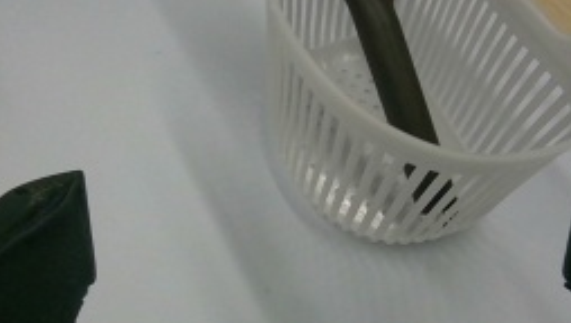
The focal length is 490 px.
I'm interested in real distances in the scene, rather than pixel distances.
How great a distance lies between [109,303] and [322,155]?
0.365 ft

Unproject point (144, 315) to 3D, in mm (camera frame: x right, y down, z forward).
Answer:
(-60, 66, 208)

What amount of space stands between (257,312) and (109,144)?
0.115 meters

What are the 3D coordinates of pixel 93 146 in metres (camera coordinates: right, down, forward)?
(-0.098, -0.007, 0.249)

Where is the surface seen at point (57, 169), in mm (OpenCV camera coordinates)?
(-113, 4, 242)

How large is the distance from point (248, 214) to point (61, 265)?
0.160m

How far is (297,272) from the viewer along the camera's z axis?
22.1cm

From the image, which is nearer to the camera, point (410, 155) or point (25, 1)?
point (410, 155)

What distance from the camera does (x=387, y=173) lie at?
0.175 m

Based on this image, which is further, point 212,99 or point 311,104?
point 212,99

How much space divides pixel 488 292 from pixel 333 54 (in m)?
0.147

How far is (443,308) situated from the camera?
0.215m

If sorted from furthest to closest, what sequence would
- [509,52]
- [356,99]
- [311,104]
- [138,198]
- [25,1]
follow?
[25,1] > [356,99] > [138,198] > [509,52] > [311,104]

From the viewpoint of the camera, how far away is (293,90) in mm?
196

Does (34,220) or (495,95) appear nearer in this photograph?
(34,220)

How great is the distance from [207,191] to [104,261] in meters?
0.056

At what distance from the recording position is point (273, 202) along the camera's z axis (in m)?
0.238

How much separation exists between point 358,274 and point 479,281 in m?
0.056

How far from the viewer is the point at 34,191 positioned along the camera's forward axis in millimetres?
78

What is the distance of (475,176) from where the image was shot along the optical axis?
0.552 ft

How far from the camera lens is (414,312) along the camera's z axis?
214 mm

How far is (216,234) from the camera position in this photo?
0.228 meters

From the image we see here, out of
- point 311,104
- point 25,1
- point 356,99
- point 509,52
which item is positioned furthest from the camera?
point 25,1
